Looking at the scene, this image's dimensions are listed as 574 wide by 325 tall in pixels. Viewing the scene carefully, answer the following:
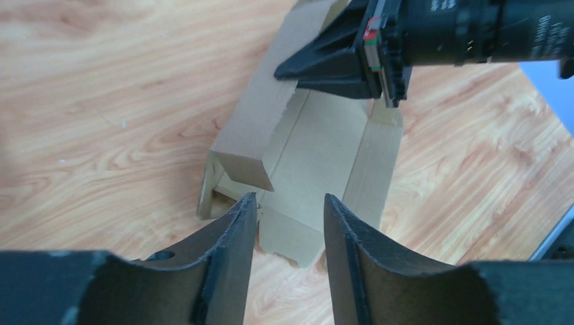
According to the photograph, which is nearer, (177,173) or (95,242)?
(95,242)

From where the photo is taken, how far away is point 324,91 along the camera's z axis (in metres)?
0.243

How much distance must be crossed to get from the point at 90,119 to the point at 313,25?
0.793 ft

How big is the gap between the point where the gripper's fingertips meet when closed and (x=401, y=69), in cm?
13.7

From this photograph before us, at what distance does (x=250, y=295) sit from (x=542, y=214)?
0.473 metres

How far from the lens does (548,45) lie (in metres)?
0.170

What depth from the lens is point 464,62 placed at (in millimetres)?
201

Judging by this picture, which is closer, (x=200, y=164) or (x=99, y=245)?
(x=99, y=245)

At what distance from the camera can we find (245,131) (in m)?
0.235

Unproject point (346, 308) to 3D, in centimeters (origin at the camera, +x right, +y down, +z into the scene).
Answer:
(1.6, 4.1, 8.3)

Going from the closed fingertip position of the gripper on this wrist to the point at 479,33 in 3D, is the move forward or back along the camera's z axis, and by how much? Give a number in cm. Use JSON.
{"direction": "forward", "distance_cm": 3.1}

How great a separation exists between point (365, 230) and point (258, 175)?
147mm

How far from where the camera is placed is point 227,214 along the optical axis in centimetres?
11.2

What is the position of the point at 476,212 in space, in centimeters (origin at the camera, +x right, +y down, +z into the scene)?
(26.5, 6.8, 41.8)

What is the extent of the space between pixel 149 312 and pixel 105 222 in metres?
0.278

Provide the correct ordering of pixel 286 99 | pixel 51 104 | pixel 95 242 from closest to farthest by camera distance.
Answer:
pixel 286 99 → pixel 95 242 → pixel 51 104

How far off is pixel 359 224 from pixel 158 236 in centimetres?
24.1

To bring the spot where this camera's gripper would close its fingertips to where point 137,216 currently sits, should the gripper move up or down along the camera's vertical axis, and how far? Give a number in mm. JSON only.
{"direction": "down", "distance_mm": 32}

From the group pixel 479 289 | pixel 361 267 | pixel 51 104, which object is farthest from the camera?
pixel 51 104

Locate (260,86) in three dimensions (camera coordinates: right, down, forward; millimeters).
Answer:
(-28, -69, 254)

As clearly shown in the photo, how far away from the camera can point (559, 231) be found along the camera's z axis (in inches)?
17.88

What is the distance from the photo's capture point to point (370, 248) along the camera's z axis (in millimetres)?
82

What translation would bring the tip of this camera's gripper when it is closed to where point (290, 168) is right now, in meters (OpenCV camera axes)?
(0.000, -0.014, 0.198)

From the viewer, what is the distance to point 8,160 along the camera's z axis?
0.863ft

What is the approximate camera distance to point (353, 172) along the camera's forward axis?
0.371 meters

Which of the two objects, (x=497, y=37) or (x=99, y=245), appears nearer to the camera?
(x=497, y=37)
